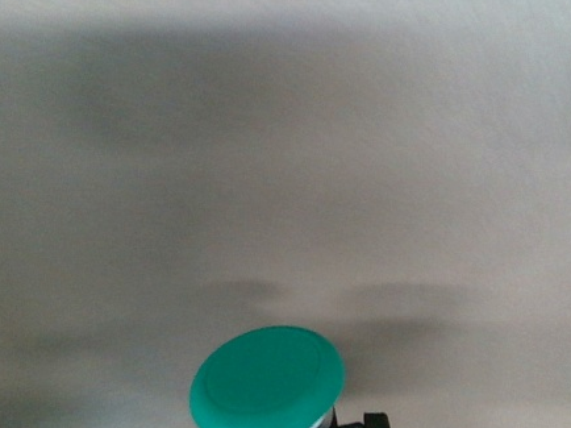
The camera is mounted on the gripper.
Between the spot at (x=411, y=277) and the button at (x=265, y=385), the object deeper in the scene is the spot at (x=411, y=277).
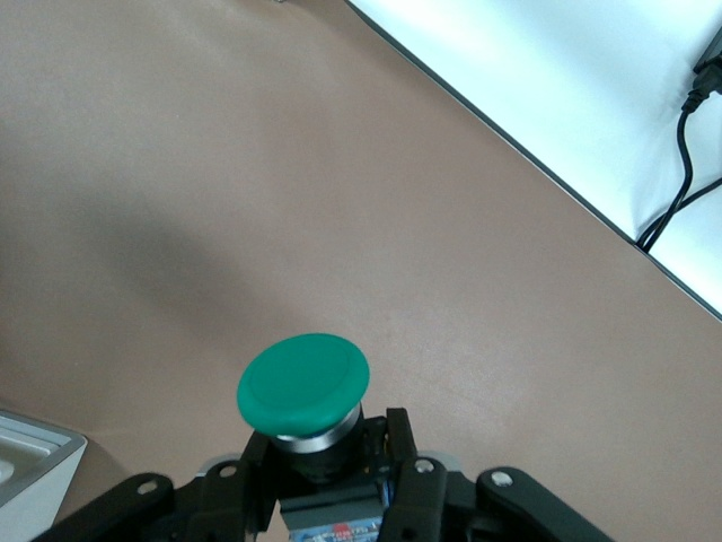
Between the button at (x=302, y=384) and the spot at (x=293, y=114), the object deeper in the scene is the spot at (x=293, y=114).
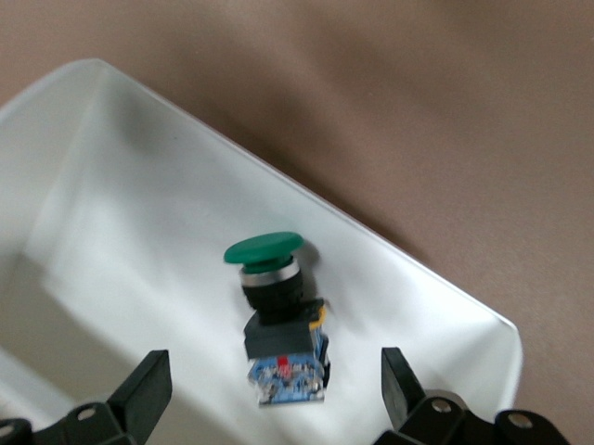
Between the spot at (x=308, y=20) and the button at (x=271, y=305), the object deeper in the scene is the spot at (x=308, y=20).
